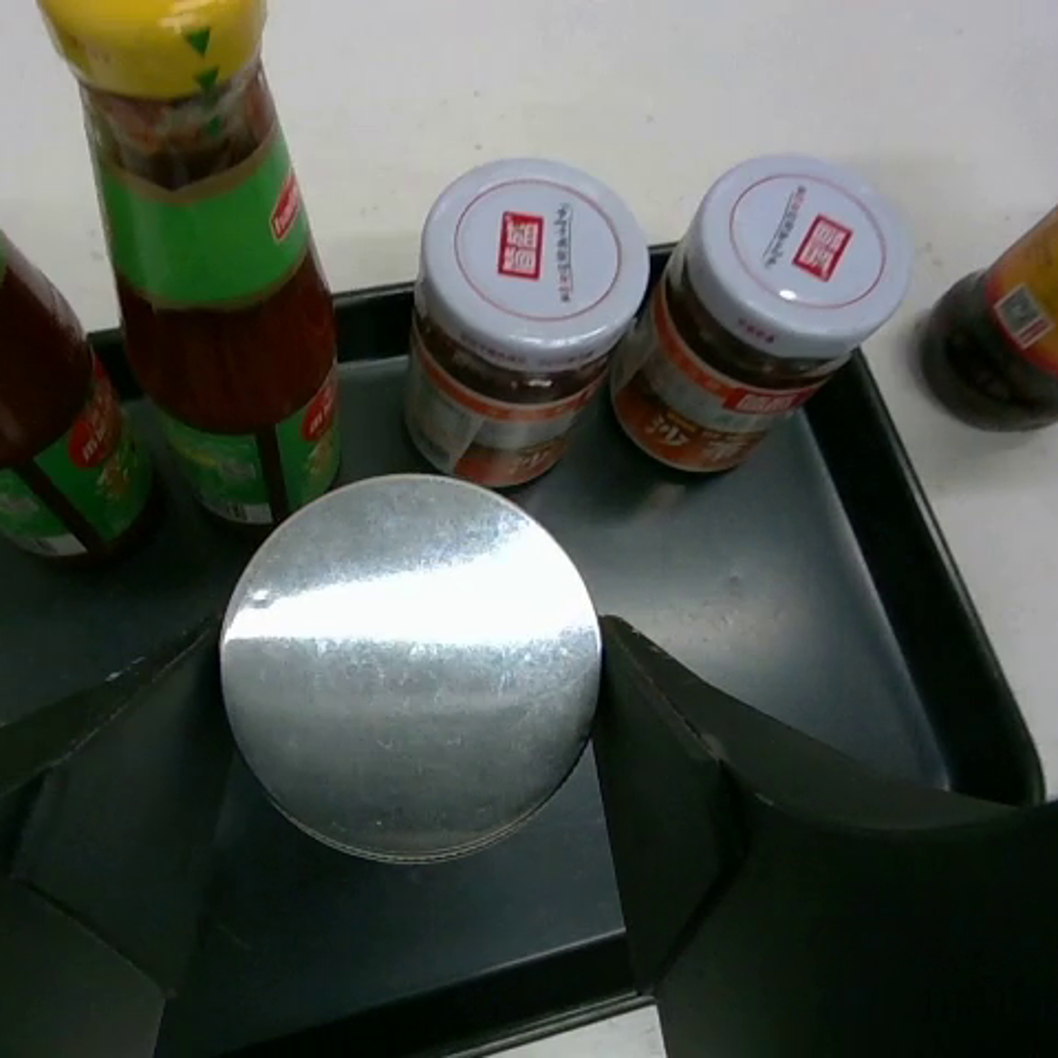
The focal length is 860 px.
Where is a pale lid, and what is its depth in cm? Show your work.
Position in the image: (532, 252)
Edges: (422, 264), (646, 264)
Apparent size = 646 − 422 = 224 px
True size ≈ 6.0 cm
Depth = focal length × true size ÷ apparent size = 860 × 6.0 ÷ 224 = 23.0 cm
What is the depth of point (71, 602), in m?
0.280
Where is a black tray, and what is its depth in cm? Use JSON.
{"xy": [796, 574], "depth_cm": 30.7}
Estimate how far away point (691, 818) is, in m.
0.087
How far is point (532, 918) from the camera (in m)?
0.261
